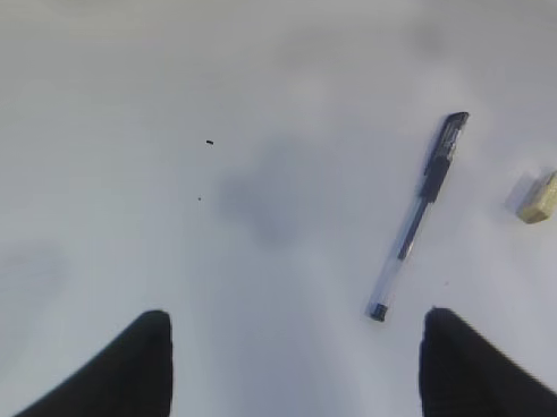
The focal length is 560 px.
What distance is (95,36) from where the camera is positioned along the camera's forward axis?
0.343 m

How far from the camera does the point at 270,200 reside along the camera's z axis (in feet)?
1.104

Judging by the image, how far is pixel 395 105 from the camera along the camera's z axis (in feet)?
1.204

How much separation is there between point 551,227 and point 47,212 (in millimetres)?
312

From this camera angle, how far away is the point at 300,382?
12.36 inches

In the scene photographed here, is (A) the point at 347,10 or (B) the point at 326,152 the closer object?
(B) the point at 326,152

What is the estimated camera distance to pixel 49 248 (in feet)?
1.013

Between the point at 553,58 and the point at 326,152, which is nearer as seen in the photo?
the point at 326,152

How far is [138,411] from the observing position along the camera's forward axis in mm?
97

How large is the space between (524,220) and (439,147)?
0.240 feet

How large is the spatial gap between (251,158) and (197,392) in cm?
13.8

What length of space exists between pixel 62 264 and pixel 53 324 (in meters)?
0.032

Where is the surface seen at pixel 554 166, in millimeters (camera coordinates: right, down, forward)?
(187, -29, 377)

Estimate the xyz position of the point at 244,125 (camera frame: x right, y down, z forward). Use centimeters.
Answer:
(-2.1, -5.2, 34.5)

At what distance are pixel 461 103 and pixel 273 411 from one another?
0.232 m

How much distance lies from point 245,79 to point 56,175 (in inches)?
4.99

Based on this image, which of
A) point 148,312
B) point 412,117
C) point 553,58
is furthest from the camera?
point 553,58

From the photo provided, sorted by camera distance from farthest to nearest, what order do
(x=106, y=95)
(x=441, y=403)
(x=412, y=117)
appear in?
(x=412, y=117) > (x=106, y=95) > (x=441, y=403)

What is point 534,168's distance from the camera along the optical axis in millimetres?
374

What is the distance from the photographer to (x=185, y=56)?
0.350 meters

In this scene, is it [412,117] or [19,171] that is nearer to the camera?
[19,171]

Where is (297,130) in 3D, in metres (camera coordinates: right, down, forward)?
(0.012, -0.049, 0.351)

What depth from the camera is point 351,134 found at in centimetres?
35.6
